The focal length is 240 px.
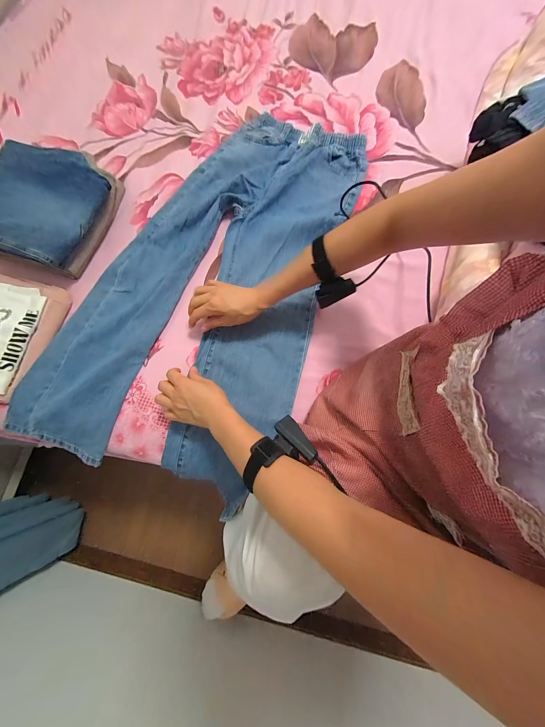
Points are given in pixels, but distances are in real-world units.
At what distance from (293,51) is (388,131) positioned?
40.3 cm

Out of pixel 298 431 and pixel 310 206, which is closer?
pixel 298 431

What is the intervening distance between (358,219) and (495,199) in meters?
0.150

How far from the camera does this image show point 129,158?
25.13 inches

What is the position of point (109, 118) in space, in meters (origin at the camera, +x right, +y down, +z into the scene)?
(-0.448, -0.672, 0.659)

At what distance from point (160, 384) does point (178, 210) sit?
1.405ft

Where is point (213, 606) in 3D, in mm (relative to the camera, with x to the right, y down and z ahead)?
(-165, 680, 667)

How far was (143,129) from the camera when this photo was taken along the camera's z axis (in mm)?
652

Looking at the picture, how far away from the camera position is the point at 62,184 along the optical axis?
1.700 ft

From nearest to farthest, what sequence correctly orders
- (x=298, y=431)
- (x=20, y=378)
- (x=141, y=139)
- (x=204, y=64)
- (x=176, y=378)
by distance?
(x=298, y=431), (x=176, y=378), (x=20, y=378), (x=141, y=139), (x=204, y=64)

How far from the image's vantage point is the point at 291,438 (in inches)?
13.28

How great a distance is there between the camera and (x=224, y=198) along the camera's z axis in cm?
55.4

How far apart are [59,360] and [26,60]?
0.963 meters

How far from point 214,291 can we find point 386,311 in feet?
1.195

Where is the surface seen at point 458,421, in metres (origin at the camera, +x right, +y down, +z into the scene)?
(0.166, 0.052, 0.219)

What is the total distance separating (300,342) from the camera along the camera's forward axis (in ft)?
1.661

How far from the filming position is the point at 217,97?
0.680m

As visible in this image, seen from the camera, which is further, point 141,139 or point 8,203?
point 141,139

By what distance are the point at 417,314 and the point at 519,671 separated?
1.654ft

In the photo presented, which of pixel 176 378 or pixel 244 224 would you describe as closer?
pixel 176 378

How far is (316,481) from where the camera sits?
276 millimetres

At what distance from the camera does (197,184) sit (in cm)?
58.7

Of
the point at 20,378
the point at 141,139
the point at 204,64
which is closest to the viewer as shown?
the point at 20,378
